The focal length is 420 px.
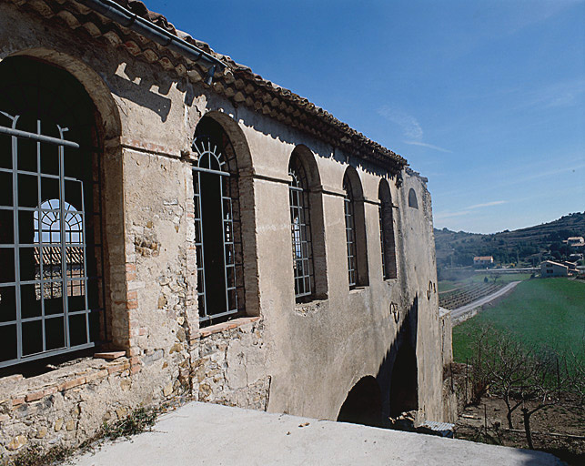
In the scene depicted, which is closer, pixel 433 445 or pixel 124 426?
pixel 433 445

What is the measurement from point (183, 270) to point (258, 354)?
1.78 metres

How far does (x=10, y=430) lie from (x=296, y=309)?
13.6 feet

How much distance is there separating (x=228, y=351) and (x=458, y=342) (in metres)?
36.3

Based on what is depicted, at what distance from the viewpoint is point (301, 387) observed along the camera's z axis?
6.46 metres

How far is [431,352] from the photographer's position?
1352 centimetres

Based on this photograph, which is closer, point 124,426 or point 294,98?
point 124,426

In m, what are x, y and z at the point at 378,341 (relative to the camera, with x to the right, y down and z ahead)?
(1.91, 2.43, 9.42)

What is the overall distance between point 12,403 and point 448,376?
15.4m

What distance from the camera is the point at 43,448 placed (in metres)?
3.12

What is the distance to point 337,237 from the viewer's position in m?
8.14

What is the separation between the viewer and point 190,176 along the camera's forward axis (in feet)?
15.5

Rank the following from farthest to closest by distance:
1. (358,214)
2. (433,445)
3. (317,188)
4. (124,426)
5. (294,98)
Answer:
(358,214) > (317,188) > (294,98) > (124,426) > (433,445)

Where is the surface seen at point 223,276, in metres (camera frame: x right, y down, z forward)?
(-1.08, 0.68, 6.60)

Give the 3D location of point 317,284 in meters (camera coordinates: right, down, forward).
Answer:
(0.46, 0.93, 7.60)

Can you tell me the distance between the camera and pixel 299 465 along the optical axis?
2932 mm

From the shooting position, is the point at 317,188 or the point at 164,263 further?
the point at 317,188

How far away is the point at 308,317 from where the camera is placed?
22.2ft

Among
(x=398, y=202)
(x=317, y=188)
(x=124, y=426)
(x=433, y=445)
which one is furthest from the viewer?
(x=398, y=202)

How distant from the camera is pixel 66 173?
797 cm

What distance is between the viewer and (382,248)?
11094 mm

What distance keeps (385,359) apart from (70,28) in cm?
877

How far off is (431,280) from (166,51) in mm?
11847
